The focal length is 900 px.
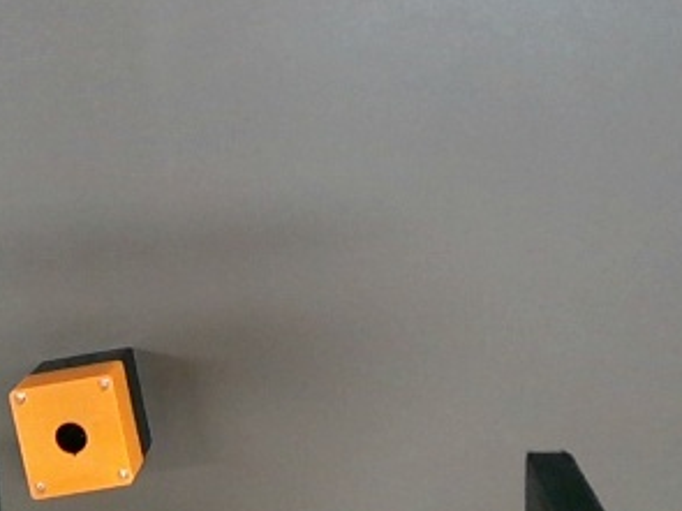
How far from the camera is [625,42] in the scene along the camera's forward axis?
62.5 cm

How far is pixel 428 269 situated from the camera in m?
0.660

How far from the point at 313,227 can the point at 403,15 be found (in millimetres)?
166

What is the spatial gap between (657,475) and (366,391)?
0.740ft

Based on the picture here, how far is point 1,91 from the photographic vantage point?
634 millimetres

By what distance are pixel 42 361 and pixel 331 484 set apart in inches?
9.21

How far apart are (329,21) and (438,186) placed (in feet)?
0.464

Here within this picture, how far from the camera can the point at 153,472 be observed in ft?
2.273

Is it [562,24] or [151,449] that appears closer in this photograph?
[562,24]

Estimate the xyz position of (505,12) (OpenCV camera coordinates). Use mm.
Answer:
(116, -172, 621)

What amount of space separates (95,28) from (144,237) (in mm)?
155

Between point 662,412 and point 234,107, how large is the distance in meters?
0.386

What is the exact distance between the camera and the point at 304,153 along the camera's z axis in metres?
0.643

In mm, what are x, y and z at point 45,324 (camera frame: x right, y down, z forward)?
(-220, 50, 669)

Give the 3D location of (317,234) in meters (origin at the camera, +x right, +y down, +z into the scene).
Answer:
(-0.017, -0.016, 0.655)

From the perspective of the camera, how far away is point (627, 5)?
620 mm

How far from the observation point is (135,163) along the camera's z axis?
2.114ft

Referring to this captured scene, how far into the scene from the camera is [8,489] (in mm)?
695

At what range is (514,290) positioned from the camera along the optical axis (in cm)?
66.3

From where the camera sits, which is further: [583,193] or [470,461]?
[470,461]

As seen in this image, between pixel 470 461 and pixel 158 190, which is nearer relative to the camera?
pixel 158 190
